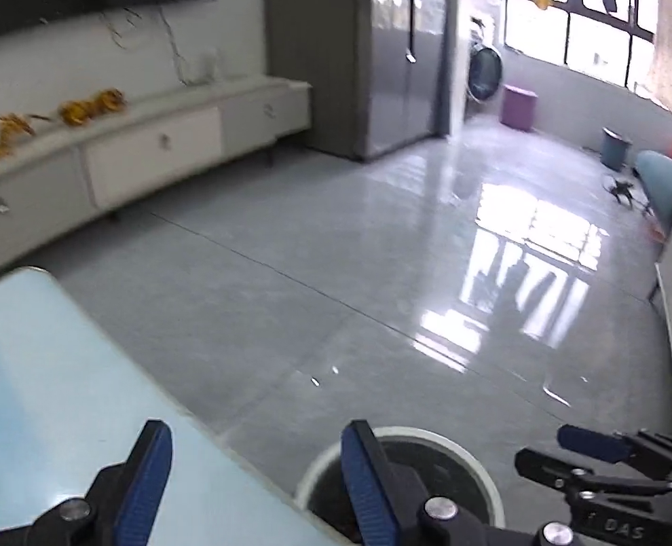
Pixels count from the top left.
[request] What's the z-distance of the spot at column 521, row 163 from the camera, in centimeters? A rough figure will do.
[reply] ~246cm
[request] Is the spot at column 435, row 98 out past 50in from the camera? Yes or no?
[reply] Yes
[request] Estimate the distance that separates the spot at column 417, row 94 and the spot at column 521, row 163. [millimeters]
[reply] ~820mm
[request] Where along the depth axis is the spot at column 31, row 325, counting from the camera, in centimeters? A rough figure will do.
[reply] ~32cm
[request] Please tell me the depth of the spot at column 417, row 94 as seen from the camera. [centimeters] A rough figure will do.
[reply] ~222cm
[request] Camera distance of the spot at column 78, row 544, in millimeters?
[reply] ~54mm
